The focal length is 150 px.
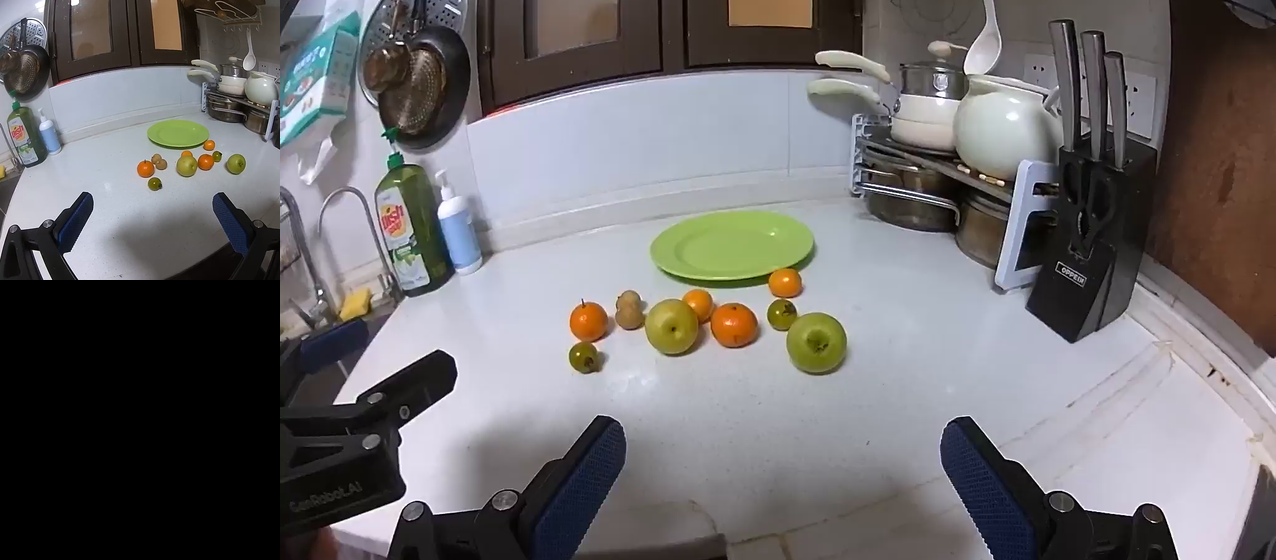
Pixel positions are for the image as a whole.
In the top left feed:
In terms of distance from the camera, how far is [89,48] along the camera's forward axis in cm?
53.2

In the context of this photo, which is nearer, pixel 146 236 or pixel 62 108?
pixel 146 236

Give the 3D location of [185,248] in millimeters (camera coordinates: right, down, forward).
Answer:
(68, 170, 171)

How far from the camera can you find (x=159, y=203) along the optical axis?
0.265 meters

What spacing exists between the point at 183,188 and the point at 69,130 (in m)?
0.510

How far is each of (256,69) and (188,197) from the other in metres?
0.720

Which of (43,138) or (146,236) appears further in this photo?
(43,138)

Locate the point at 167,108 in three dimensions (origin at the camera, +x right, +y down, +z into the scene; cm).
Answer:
(12.9, -14.9, 67.5)

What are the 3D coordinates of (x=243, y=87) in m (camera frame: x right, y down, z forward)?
(0.449, -0.248, 0.494)

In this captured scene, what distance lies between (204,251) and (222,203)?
158 mm

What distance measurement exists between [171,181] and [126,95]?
1.388 ft

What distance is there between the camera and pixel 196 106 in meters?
0.716

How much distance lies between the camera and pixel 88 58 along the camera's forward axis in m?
0.536

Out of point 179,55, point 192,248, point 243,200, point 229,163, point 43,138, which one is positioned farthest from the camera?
point 179,55

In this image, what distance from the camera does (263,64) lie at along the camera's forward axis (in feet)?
1.445

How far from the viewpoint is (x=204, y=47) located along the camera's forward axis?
24.53 inches

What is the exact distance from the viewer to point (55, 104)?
1.678 ft

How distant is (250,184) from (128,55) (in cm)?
67.2

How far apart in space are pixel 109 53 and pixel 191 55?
434 millimetres

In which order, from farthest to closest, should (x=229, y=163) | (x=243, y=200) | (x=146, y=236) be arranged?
1. (x=229, y=163)
2. (x=243, y=200)
3. (x=146, y=236)

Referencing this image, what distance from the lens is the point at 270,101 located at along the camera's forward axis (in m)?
0.360

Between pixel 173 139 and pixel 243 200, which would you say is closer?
pixel 243 200

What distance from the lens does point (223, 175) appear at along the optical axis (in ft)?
0.993
